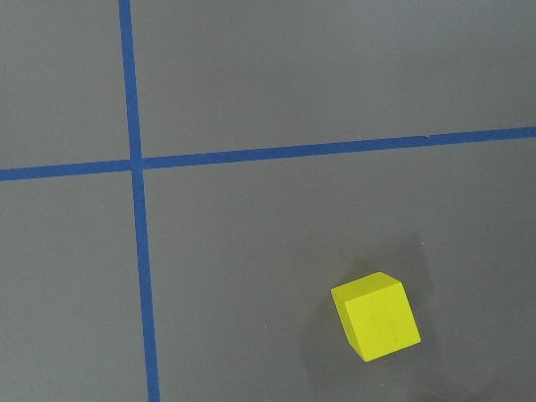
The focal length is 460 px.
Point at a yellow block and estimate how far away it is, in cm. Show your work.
Position in the image: (372, 303)
Edges: (363, 278), (389, 352)
Apparent size = sqrt((389 - 363)^2 + (352 - 278)^2) = 78 px
Real size ≈ 6.3 cm
Distance from the camera = focal length * real size / apparent size = 460 * 6.3 / 78 = 37.2 cm
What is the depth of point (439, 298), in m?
0.419
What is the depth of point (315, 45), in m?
0.420
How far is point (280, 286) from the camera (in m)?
0.410
